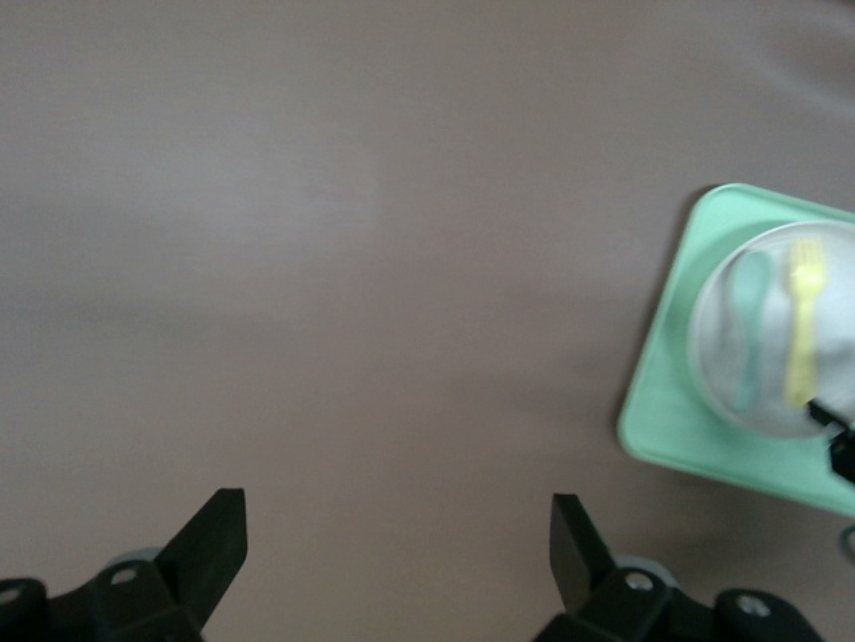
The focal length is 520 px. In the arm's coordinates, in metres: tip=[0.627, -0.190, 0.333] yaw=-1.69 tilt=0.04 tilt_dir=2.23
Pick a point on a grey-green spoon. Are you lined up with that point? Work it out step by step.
Grey-green spoon: pixel (752, 273)
Spot straight below the gripper: (431, 351)
Offset right in the picture ~ 0.298 m
Offset up in the picture ~ 0.069 m
Picture right, in the arm's axes = (cos(yaw), sin(yaw)) = (cos(-1.69), sin(-1.69)) = (-0.119, -0.993)
Picture up, in the arm's axes = (-sin(yaw), cos(yaw)) = (0.993, -0.119)
Move = offset right * picture right + offset up * picture up = 0.298 * (-0.119, -0.993) + 0.069 * (0.993, -0.119) = (0.033, -0.304) m
Target = tip + move = (0.627, -0.190) + (0.033, -0.304) = (0.660, -0.494) m
Length of the move = sqrt(0.033**2 + (-0.304)**2) = 0.306 m
Lined up (within 0.02 m)? 0.306 >= 0.02, so no
